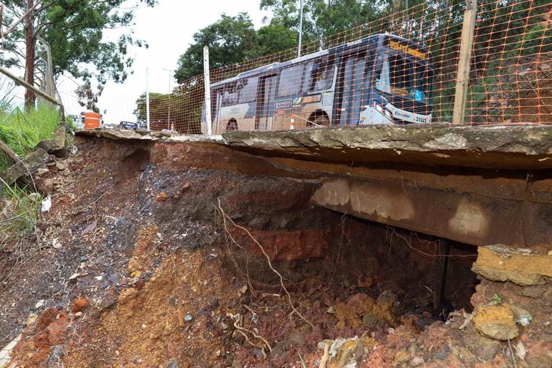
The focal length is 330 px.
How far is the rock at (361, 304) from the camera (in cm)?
360.9
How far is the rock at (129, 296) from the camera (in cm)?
289.5
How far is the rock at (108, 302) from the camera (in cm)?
284.0
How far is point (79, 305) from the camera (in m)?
2.83
